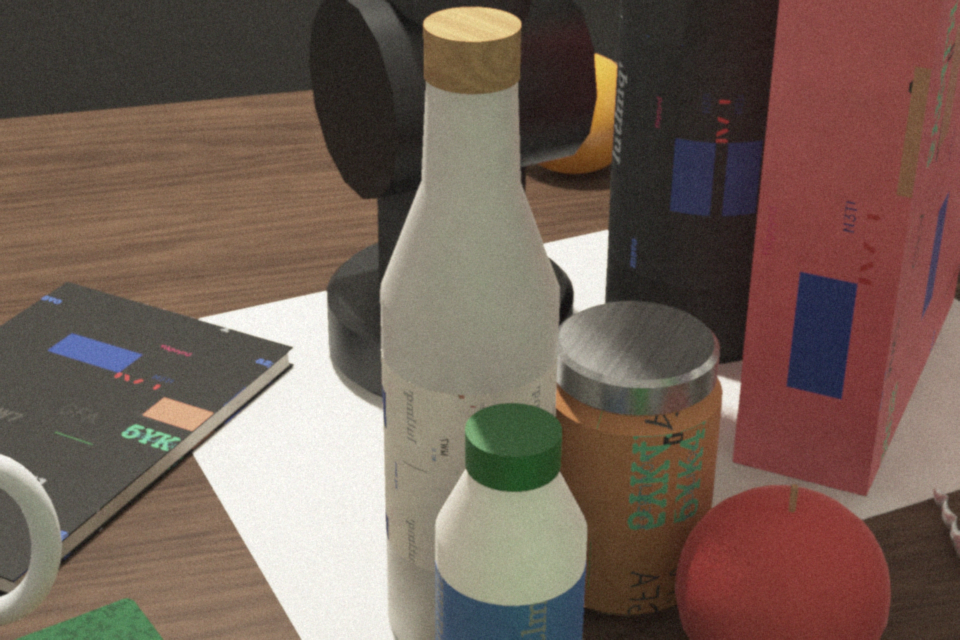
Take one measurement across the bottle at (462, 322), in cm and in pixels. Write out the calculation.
True span ≈ 5.8 cm
Edges: (381, 324), (558, 321)
Span in the image = sqrt((558 - 381)^2 + (324 - 321)^2) = 177 px
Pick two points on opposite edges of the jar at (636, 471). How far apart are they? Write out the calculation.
True span ≈ 11.6 cm
Edges: (631, 615), (642, 302)
Span in the image = sqrt((642 - 631)^2 + (615 - 302)^2) = 313 px
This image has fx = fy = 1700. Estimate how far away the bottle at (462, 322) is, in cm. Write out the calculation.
Depth = focal length * true span / span in the image = 1700 * 5.8 / 177 = 55.7 cm
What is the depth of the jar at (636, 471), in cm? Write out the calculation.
Depth = focal length * true span / span in the image = 1700 * 11.6 / 313 = 63.0 cm
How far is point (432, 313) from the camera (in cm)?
54.5
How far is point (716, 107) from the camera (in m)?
0.73
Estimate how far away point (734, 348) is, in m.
0.79
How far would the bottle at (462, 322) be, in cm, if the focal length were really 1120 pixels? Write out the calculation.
Depth = focal length * true span / span in the image = 1120 * 5.8 / 177 = 36.7 cm
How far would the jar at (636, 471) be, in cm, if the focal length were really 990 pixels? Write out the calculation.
Depth = focal length * true span / span in the image = 990 * 11.6 / 313 = 36.7 cm
